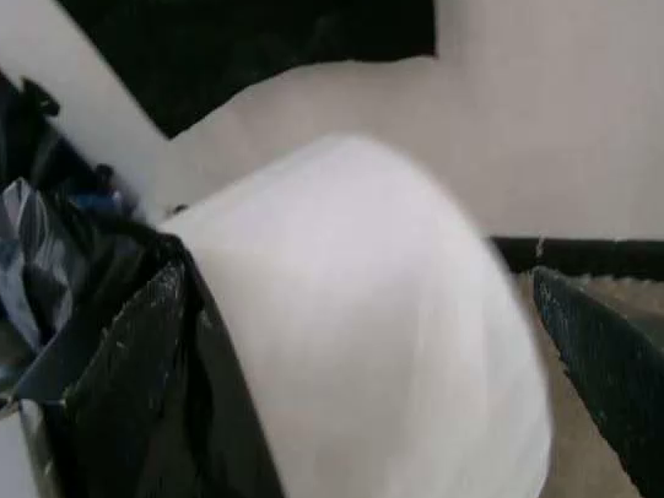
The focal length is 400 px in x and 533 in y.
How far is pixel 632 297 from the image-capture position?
1.559 feet

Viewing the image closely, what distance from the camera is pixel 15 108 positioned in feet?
2.136

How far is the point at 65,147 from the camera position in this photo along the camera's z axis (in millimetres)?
729

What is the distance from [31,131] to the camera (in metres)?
0.672

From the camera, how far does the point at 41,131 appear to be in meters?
0.689

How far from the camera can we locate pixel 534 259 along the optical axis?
0.512 meters

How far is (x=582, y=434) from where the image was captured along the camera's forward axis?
1.448 ft

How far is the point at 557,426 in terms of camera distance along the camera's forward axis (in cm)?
45.5
